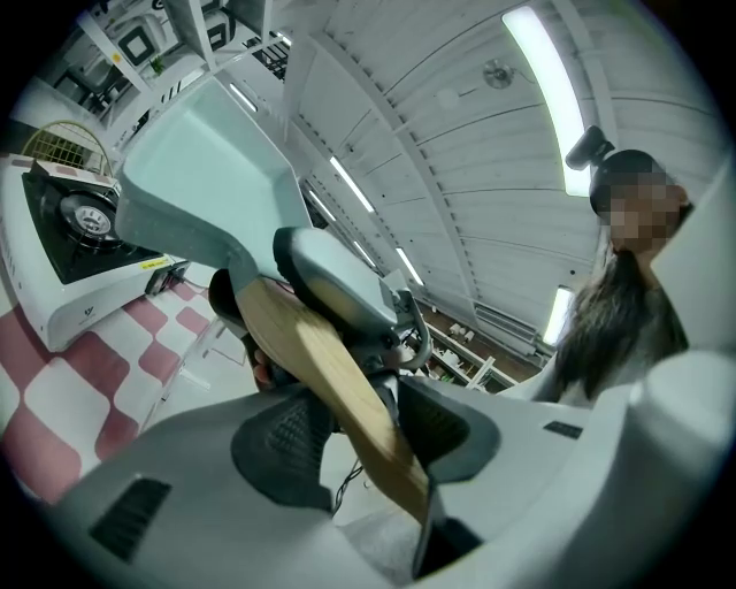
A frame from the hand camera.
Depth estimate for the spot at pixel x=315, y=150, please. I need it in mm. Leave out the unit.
3050
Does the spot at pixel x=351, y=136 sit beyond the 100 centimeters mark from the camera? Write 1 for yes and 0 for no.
1
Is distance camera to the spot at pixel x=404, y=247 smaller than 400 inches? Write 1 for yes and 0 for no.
1
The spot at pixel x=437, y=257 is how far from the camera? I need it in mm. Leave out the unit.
3433
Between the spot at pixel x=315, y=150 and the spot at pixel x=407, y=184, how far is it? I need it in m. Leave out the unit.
2.318
